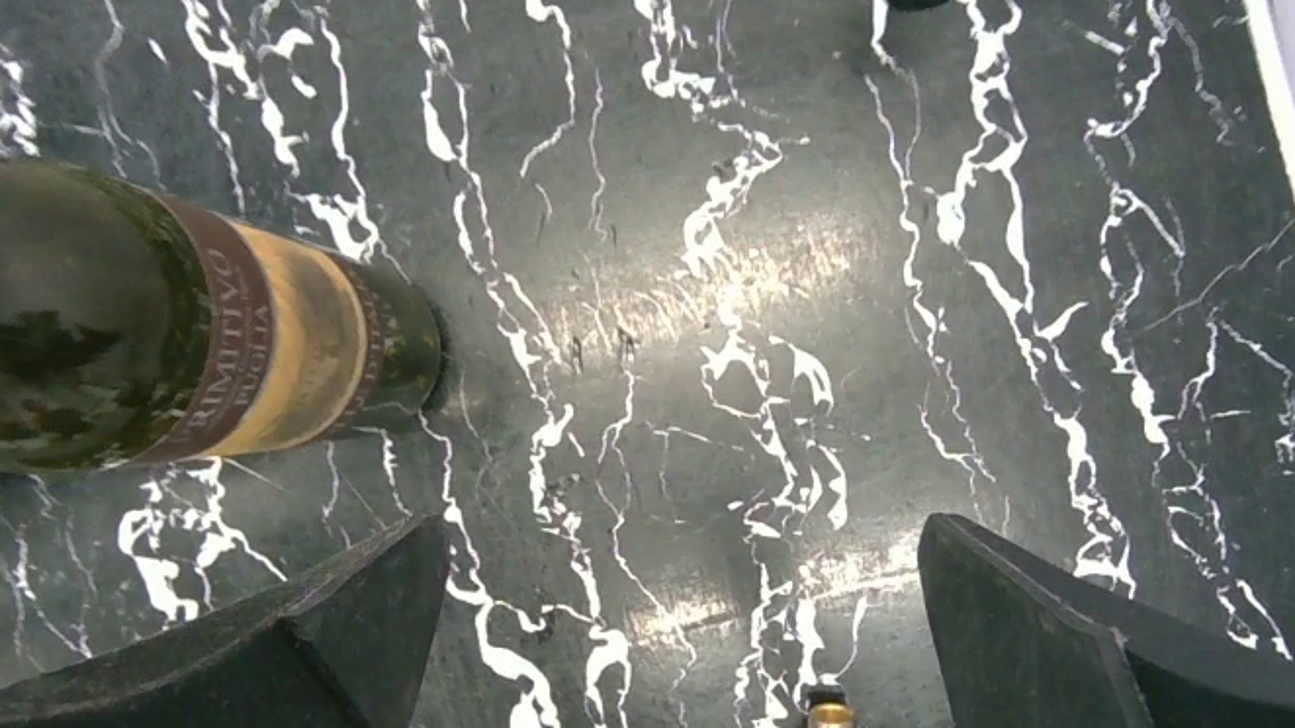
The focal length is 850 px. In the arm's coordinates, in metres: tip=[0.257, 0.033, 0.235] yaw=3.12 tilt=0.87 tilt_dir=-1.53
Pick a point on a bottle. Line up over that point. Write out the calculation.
Bottle: pixel (106, 329)
Spot straight below the gripper: (722, 464)
Offset right in the picture ≈ -0.125 m
Offset up in the picture ≈ 0.040 m
Picture right, in the arm's axes = (cos(yaw), sin(yaw)) = (cos(3.12), sin(3.12)) = (-1.000, 0.022)
Picture up, in the arm's axes = (-sin(yaw), cos(yaw)) = (-0.022, -1.000)
Move = offset right · picture right + offset up · picture up = -0.125 · (-1.000, 0.022) + 0.040 · (-0.022, -1.000) = (0.124, -0.043) m
Goal = tip + move = (0.257, 0.033) + (0.124, -0.043) = (0.381, -0.010) m
Distance to move = √(0.124² + (-0.043)²) = 0.131 m
Lined up already (within 0.02 m)? 0.131 ≥ 0.02, so no
